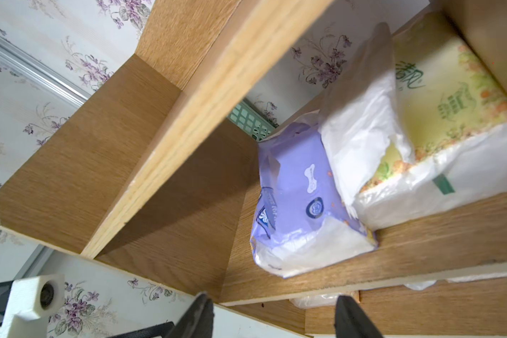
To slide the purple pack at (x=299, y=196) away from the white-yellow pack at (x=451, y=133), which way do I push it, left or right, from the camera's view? Left
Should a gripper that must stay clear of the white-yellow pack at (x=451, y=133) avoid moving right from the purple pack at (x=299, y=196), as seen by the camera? Yes
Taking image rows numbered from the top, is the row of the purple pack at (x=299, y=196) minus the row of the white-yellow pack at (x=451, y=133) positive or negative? Positive
